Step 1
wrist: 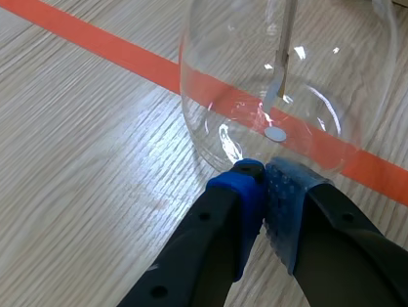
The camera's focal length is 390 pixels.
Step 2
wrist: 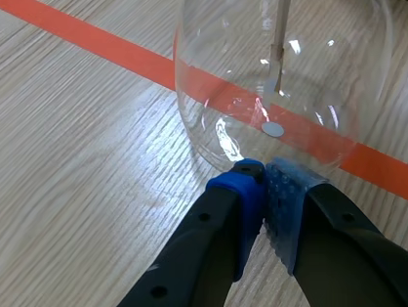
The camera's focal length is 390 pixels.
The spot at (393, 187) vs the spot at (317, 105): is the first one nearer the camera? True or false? true
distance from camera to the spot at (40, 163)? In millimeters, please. 209
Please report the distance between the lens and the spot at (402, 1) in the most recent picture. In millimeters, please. 258
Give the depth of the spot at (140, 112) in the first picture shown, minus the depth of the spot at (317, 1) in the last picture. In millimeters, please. -40
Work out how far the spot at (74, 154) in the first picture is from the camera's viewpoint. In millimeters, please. 210
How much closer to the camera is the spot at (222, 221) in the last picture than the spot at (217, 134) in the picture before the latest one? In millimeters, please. 107
